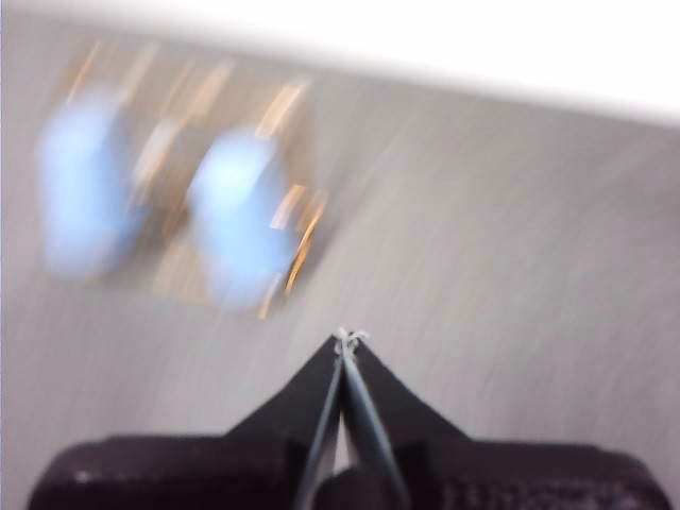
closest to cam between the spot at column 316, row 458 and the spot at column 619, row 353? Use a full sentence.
From the camera's viewpoint, the closer of the spot at column 316, row 458 and the spot at column 619, row 353 is the spot at column 316, row 458.
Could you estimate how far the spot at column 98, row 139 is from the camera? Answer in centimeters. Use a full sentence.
As far as I can tell, the spot at column 98, row 139 is 41.0 cm from the camera.
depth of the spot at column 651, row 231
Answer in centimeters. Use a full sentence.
The distance between the lens and the spot at column 651, row 231 is 58.0 cm.
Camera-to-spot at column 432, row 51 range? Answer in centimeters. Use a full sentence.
From the lens, the spot at column 432, row 51 is about 78.1 cm away.
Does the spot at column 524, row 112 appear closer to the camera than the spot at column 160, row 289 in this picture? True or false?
False.
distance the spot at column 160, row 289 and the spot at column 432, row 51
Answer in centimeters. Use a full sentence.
The vector from the spot at column 160, row 289 to the spot at column 432, row 51 has a length of 57.0 cm.
